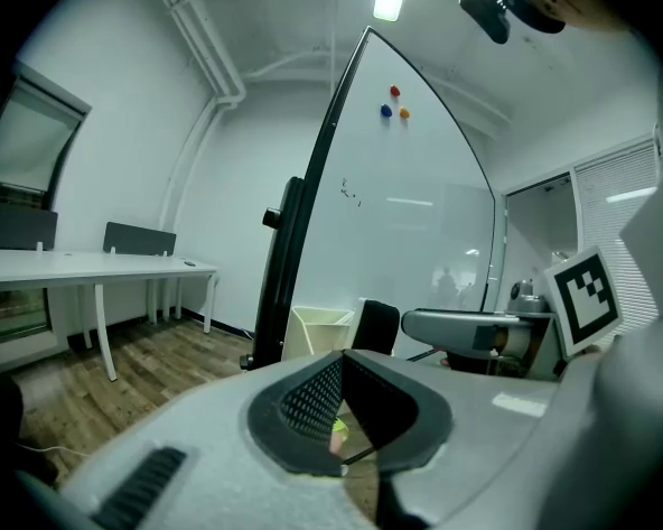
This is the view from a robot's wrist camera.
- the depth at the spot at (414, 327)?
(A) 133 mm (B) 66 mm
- (A) 133 mm
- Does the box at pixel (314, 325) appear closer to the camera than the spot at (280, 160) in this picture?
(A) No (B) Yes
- (B) Yes
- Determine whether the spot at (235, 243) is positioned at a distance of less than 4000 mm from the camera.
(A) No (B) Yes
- (B) Yes
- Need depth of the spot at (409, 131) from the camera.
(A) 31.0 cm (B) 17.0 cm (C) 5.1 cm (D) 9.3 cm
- (A) 31.0 cm
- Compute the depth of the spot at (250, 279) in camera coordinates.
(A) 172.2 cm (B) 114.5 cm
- (A) 172.2 cm
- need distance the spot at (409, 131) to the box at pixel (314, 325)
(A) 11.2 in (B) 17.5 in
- (B) 17.5 in
